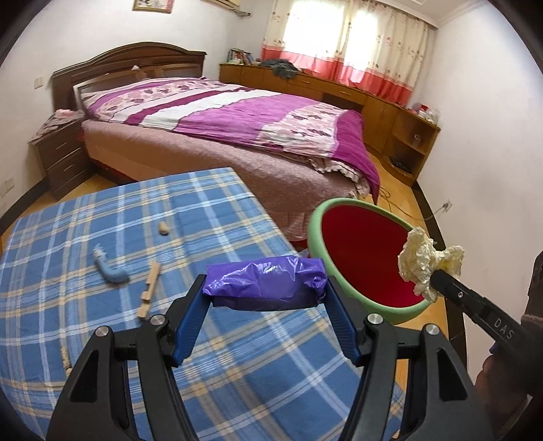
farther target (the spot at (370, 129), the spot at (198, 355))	spot at (370, 129)
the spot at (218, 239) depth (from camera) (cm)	29.2
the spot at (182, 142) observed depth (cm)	78.9
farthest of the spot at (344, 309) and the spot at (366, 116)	spot at (366, 116)
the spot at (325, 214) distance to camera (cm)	34.0
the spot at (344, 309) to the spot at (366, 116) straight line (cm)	300.4
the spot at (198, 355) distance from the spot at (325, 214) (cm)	27.9
